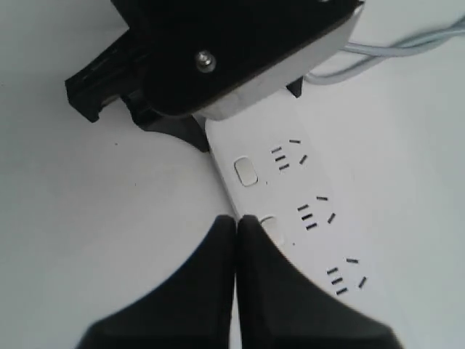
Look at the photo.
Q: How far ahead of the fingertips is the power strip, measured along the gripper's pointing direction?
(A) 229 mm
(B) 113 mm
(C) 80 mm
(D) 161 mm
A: B
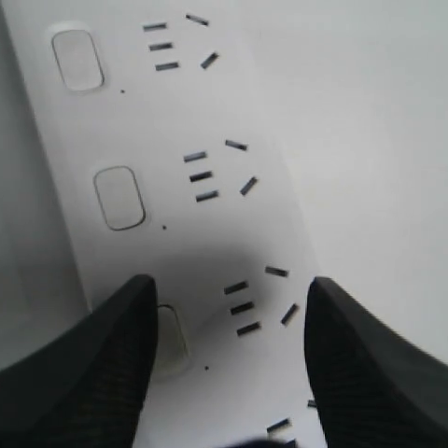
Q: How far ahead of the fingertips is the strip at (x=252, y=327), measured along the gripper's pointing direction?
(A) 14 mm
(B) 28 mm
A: A
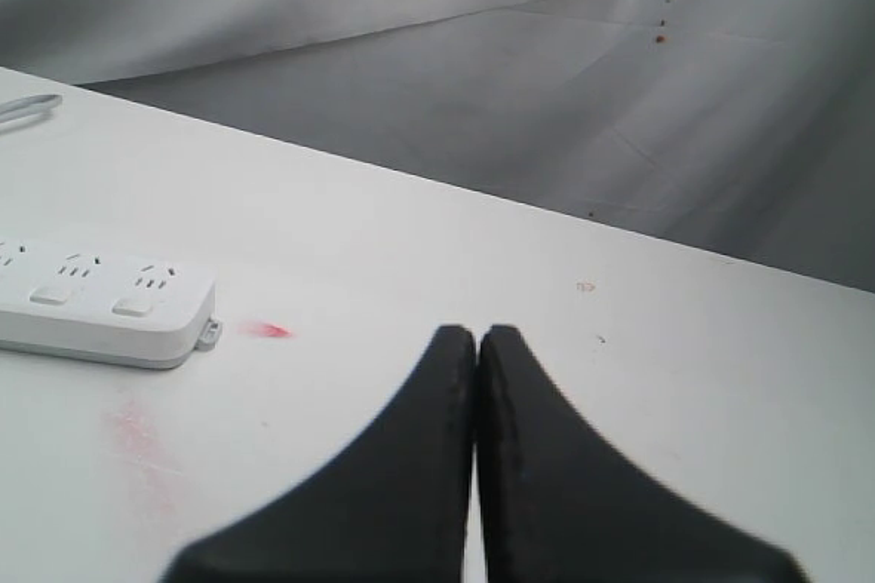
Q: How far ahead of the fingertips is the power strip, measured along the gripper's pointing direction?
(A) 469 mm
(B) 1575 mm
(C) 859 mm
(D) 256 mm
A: D
